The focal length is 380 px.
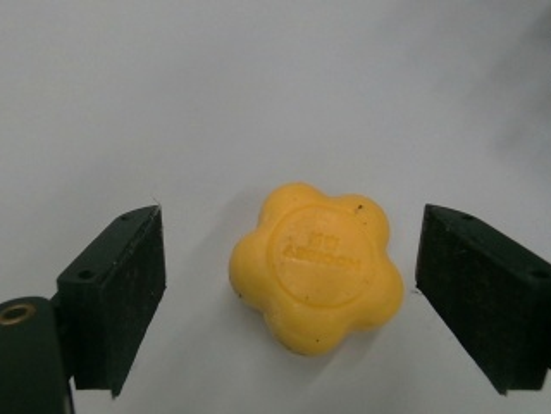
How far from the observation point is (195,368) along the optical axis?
0.147m

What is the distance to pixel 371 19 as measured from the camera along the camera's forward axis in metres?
0.231

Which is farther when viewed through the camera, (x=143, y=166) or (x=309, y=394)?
(x=143, y=166)

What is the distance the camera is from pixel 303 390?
0.482ft

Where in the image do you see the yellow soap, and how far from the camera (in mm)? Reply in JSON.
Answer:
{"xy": [319, 278], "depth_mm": 129}

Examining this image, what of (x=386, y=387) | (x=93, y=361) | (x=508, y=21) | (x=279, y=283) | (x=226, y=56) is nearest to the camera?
(x=93, y=361)

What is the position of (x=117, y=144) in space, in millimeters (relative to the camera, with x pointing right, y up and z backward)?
(-81, 32, -186)

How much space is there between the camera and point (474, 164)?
194 mm

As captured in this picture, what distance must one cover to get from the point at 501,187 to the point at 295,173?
10.2cm

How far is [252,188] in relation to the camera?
0.181 metres

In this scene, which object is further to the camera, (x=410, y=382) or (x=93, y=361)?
(x=410, y=382)

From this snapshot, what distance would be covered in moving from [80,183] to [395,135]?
0.160 m

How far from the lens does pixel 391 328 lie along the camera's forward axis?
159 millimetres

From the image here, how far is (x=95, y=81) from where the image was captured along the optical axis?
20.0 centimetres

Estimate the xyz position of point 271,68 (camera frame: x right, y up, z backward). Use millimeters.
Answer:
(-3, 78, -211)

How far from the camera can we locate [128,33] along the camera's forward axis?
0.216m

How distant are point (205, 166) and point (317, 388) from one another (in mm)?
111

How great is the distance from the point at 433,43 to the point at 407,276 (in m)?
0.144
